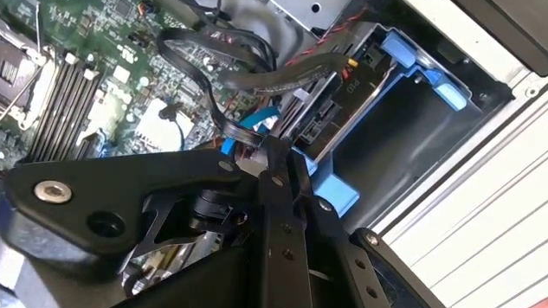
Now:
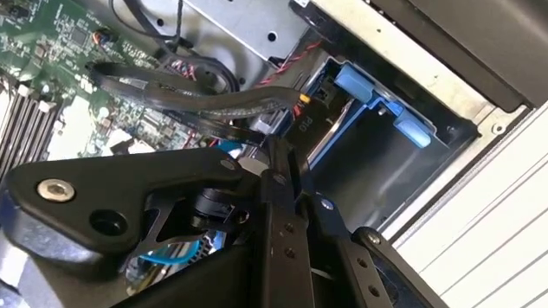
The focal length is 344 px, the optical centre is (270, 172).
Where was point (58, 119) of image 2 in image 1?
[100, 88]
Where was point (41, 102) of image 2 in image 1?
[87, 70]
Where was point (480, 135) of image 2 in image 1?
[513, 98]
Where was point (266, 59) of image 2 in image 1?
[308, 29]
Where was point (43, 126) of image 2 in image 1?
[86, 94]
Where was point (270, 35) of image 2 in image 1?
[314, 7]
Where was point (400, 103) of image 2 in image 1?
[439, 69]
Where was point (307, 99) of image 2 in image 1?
[355, 63]
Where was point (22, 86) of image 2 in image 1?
[69, 55]
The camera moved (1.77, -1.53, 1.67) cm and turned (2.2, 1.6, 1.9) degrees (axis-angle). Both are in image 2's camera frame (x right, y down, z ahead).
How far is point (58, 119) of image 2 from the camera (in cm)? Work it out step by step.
Same point in image 1: (100, 88)
Lens distortion: small
With the camera's turn undone = (100, 88) rotated by (-2.2, -1.6, -1.9) degrees = (87, 107)
Parallax in x = 87 - 58 = 29 px
Pixels from centre = 87 - 270 = -183 px
Depth = (focal length * move right - pixels from centre * move ahead) / parallax = (344 * 1.77 - (-183) * 1.67) / 29 = (608.88 - (-305.61)) / 29 = 914.49 / 29 = 31.5 cm
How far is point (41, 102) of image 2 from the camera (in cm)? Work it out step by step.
Same point in image 1: (87, 70)
Lens distortion: small
With the camera's turn undone = (87, 70) rotated by (-2.2, -1.6, -1.9) degrees = (73, 89)
Parallax in x = 73 - 41 = 32 px
Pixels from centre = 73 - 270 = -197 px
Depth = (focal length * move right - pixels from centre * move ahead) / parallax = (344 * 1.77 - (-197) * 1.67) / 32 = (608.88 - (-328.99)) / 32 = 937.87 / 32 = 29.3 cm
